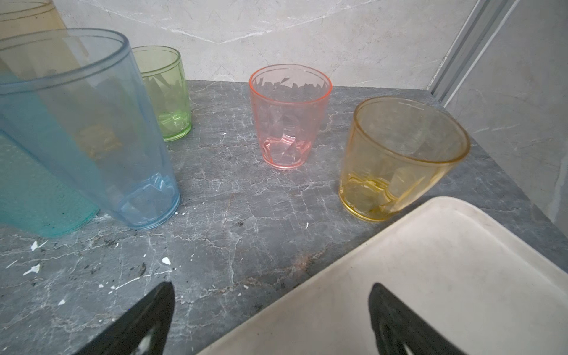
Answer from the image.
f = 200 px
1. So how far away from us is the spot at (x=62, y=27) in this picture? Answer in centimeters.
Around 19.8cm.
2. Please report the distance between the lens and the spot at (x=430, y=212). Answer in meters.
Approximately 0.213m.
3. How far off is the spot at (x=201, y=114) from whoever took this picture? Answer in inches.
12.7in from the camera.
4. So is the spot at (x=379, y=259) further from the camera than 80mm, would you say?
yes
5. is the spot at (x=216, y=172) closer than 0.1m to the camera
no
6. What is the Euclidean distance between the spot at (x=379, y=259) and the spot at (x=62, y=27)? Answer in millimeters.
Close to 373mm.
